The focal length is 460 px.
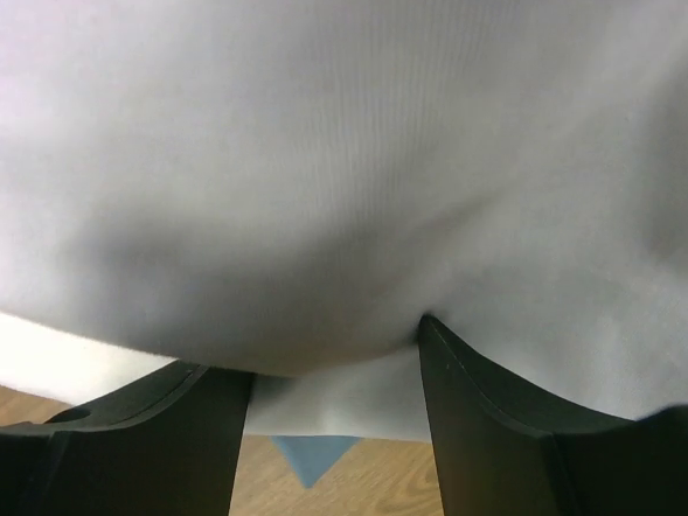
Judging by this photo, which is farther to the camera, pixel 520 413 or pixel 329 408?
pixel 329 408

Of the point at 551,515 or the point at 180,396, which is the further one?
the point at 180,396

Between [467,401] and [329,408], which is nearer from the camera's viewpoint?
[467,401]

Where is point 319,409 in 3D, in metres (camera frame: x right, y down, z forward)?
(-0.009, 0.054, 0.163)

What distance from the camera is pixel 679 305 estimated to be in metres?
0.15

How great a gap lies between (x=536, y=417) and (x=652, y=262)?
4.47 inches

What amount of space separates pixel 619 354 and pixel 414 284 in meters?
0.08

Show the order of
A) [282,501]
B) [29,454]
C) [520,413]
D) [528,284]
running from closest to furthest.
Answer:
[29,454], [520,413], [528,284], [282,501]

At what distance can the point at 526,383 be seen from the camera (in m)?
0.09

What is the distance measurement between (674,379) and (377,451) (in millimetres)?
126

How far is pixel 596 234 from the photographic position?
0.494 feet

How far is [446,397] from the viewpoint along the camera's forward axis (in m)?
0.10

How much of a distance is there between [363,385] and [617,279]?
9.5 cm

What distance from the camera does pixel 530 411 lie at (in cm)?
7.3

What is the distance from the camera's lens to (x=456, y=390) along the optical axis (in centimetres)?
9.5

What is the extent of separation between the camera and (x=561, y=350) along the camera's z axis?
0.515ft

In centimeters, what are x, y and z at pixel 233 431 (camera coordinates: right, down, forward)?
(-2.9, 4.6, 12.0)

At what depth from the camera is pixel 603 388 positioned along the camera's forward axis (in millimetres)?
159

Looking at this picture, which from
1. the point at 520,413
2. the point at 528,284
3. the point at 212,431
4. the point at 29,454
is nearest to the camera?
the point at 29,454

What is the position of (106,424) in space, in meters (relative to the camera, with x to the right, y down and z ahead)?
(-0.037, 0.026, 0.071)

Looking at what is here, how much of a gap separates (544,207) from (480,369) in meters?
0.07

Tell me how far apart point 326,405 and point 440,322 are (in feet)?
0.17

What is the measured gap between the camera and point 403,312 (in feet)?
0.48
